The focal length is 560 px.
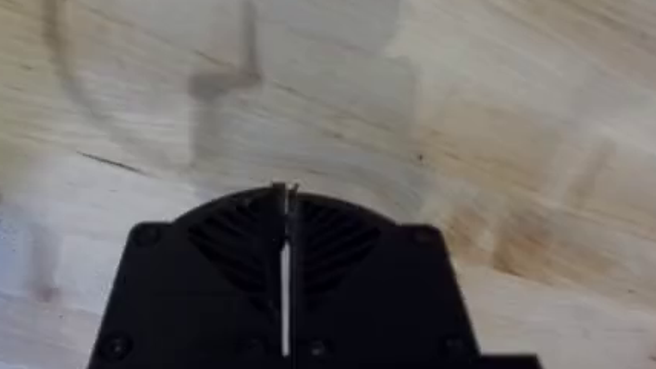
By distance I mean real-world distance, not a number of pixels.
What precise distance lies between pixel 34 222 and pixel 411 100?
0.647 ft

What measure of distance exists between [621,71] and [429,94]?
0.099 meters

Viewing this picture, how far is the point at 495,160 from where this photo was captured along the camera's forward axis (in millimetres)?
303

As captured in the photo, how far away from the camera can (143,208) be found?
27.8 cm

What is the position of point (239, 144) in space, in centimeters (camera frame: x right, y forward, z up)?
(-4.4, 27.3, 2.0)

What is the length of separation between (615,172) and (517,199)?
0.183ft

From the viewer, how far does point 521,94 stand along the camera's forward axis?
28.9cm

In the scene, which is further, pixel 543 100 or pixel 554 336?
pixel 554 336

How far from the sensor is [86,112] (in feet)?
0.823

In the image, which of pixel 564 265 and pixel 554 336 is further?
pixel 554 336

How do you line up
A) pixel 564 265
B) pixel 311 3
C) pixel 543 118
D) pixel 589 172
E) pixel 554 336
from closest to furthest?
pixel 311 3 < pixel 543 118 < pixel 589 172 < pixel 564 265 < pixel 554 336

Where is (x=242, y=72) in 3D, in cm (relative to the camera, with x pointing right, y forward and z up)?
(-4.0, 25.7, 5.2)

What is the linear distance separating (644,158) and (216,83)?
9.22 inches

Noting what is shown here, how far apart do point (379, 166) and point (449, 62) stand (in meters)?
0.062

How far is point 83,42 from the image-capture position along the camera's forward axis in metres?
0.237

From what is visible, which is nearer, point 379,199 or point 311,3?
point 311,3

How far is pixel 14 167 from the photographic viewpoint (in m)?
0.256

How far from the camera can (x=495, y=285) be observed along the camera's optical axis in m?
0.342

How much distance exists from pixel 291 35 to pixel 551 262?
8.03 inches

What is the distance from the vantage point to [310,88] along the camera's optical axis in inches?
10.49

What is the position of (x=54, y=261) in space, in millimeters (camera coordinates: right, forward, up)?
(-142, 282, -40)

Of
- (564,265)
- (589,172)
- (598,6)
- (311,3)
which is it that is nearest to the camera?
(311,3)

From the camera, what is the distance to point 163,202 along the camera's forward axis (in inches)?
10.98
